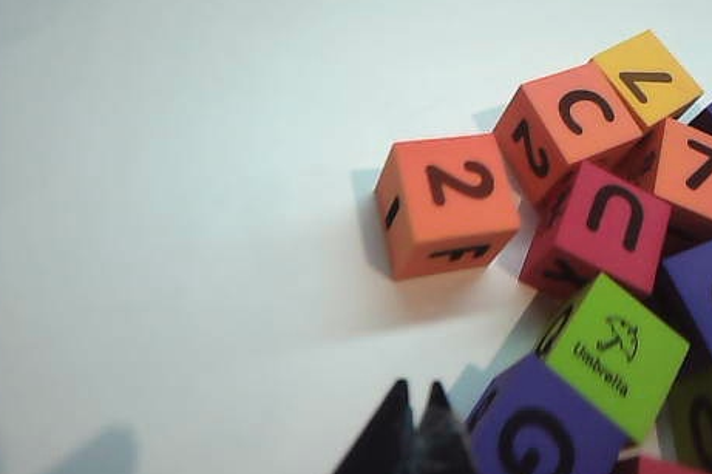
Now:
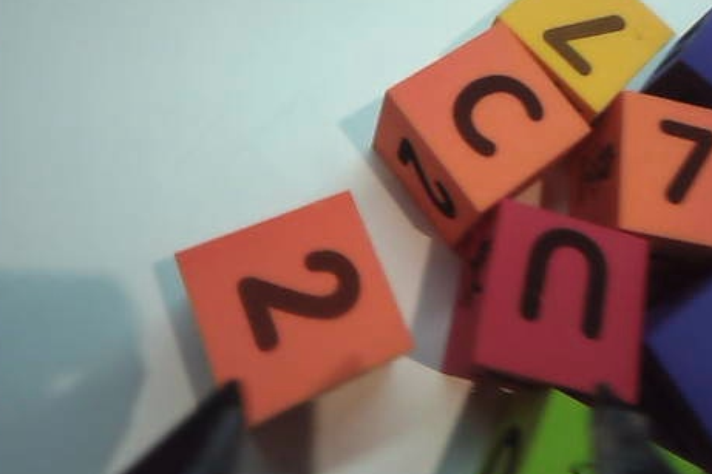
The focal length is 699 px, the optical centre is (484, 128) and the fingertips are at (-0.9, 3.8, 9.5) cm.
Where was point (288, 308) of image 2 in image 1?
[452, 186]
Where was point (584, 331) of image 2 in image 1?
[625, 245]
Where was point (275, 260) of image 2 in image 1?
[448, 160]
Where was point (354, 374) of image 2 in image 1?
[485, 232]
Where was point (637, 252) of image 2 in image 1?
[663, 211]
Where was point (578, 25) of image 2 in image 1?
[642, 73]
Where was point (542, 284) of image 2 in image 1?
[602, 213]
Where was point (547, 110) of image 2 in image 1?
[616, 117]
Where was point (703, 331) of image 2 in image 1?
[701, 266]
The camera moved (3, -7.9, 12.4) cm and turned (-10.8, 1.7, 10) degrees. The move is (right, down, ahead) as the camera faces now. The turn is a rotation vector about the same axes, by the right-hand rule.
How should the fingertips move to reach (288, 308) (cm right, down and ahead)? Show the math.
Match in image 1: (452, 186)
Lens distortion: small
Corrected for the turn = (452, 186) rotated by (10.8, -1.7, -10) degrees = (430, 61)
Parallax in y = 61 - 308 = -247 px
Pixels from centre = 61 - 128 = -67 px
Depth = (focal length * move down - pixels from centre * move ahead) / parallax = (699 * (-7.9) - (-67) * 12.4) / (-247) = (-5522.1 - (-830.8)) / (-247) = -4691.3 / (-247) = 19.0 cm
Right of the camera = (x - centre x) * depth / focal length = (288 - 484) * 19.0 / 699 = -5.3 cm
Down from the camera = (y - centre y) * depth / focal length = (308 - 128) * 19.0 / 699 = 4.9 cm
From the fingertips = (right, down, depth) - fingertips = (-5.3, 4.9, 19.0) - (-0.9, 3.8, 9.5) = (-4.4, 1.1, 9.5) cm
Would closing now pinch that exact spot? no
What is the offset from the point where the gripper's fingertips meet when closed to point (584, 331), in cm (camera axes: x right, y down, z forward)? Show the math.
Match in image 1: (625, 245)
Lens distortion: small
Corrected for the turn = (625, 245) rotated by (10.8, -1.7, -10) degrees = (609, 89)
Parallax in y = 89 - 331 = -242 px
Pixels from centre = 89 - 128 = -39 px
Depth = (focal length * move down - pixels from centre * move ahead) / parallax = (699 * (-7.9) - (-39) * 12.4) / (-242) = (-5522.1 - (-483.6)) / (-242) = -5038.5 / (-242) = 20.8 cm
Right of the camera = (x - centre x) * depth / focal length = (584 - 484) * 20.8 / 699 = 3.0 cm
Down from the camera = (y - centre y) * depth / focal length = (331 - 128) * 20.8 / 699 = 6.0 cm
From the fingertips = (right, down, depth) - fingertips = (3.0, 6.0, 20.8) - (-0.9, 3.8, 9.5) = (3.9, 2.2, 11.3) cm
Would closing now pinch that exact spot? no
